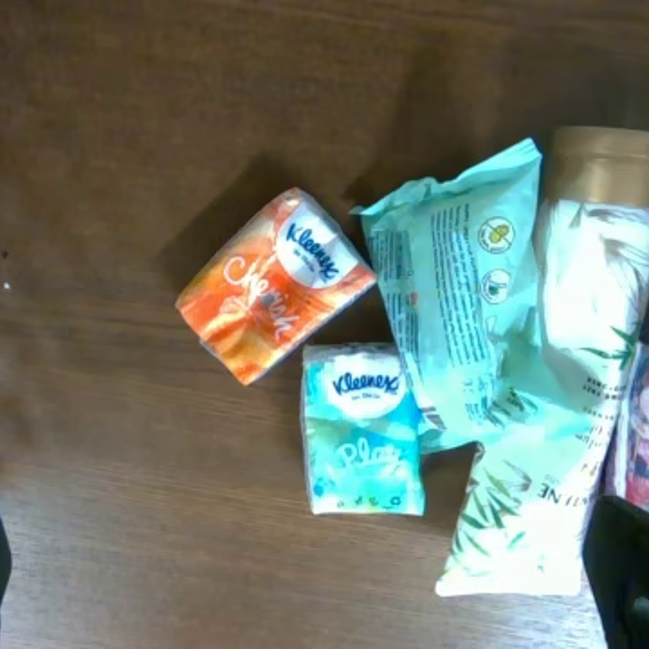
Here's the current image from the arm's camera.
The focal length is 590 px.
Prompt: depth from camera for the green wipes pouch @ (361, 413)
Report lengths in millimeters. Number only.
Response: 253

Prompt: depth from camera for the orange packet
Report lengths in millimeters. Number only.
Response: 250

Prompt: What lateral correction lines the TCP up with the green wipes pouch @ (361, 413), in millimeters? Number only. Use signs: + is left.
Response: -26

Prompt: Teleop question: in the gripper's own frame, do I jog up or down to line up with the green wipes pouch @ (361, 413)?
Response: down

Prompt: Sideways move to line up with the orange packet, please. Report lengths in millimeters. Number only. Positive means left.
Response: +5

